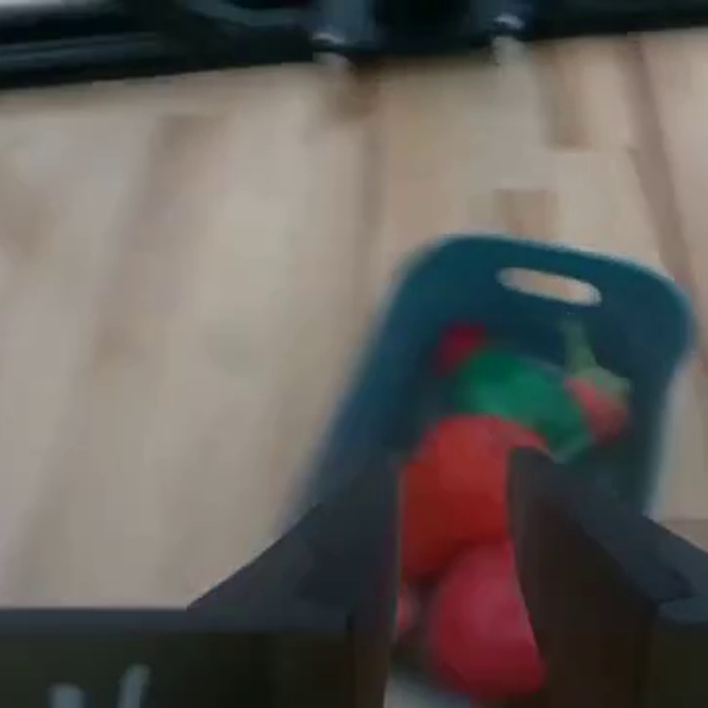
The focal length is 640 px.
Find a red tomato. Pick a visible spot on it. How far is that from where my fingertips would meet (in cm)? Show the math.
Where the fingertips would meet: pixel (464, 467), depth ≈ 10.9 cm
Red tomato: pixel (457, 471), depth ≈ 18.2 cm
Ahead = object depth - fingertip depth = 18.2 - 10.9 = 7.3 cm
Right of the fingertips ≈ 0.5 cm
Down from the fingertips ≈ 1.3 cm
Distance = √(ahead² + right² + down²) = √(7.3² + 0.5² + 1.3²) = 7.4 cm
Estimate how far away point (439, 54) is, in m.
0.405
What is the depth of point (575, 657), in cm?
7.7
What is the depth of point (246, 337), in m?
0.299
